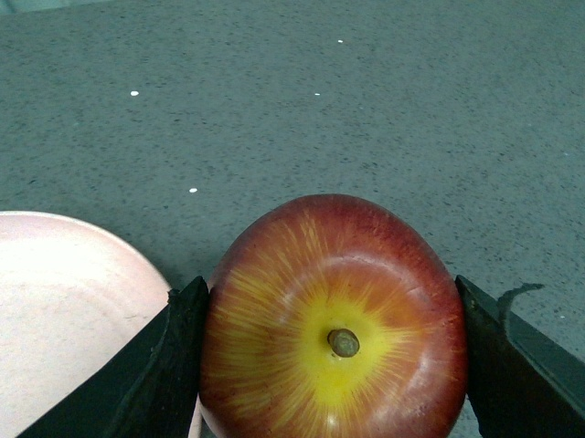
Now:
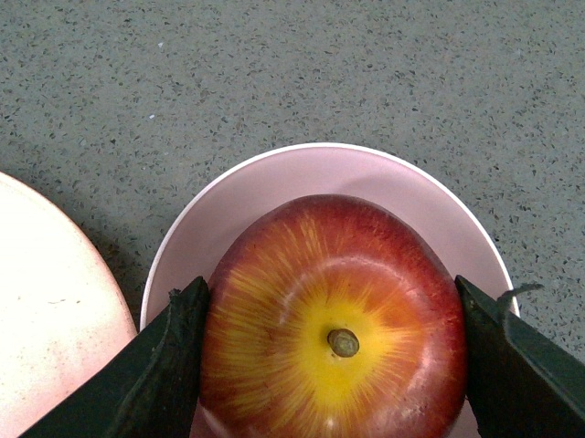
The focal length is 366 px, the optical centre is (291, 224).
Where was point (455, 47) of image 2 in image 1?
[408, 146]
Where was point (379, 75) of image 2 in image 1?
[353, 165]
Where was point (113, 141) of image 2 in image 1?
[166, 207]
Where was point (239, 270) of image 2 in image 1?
moved
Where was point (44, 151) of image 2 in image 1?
[118, 212]
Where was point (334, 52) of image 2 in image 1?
[322, 147]
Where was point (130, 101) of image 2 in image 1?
[178, 178]
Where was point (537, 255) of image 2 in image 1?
hidden
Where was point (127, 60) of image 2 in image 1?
[176, 149]
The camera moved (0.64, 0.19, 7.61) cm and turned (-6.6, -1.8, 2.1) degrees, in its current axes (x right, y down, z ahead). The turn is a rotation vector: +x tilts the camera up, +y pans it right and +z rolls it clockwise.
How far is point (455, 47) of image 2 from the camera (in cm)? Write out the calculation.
In image 1: (408, 146)
Lens distortion: small
Without the rotation = (408, 146) rotated by (6.6, 1.8, -2.1) degrees = (421, 95)
Parallax in y = 95 - 47 = 48 px
Pixels from centre = 95 - 224 = -129 px
Depth = (focal length × move down - pixels from centre × move ahead) / parallax = (366 × 0.19 - (-129) × 7.61) / 48 = (69.54 - (-981.69)) / 48 = 1051.23 / 48 = 21.9 cm
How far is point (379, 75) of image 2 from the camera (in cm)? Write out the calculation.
In image 1: (353, 165)
Lens distortion: small
Without the rotation = (353, 165) rotated by (6.6, 1.8, -2.1) degrees = (364, 118)
Parallax in y = 118 - 75 = 43 px
Pixels from centre = 118 - 224 = -106 px
Depth = (focal length × move down - pixels from centre × move ahead) / parallax = (366 × 0.19 - (-106) × 7.61) / 43 = (69.54 - (-806.66)) / 43 = 876.2 / 43 = 20.4 cm
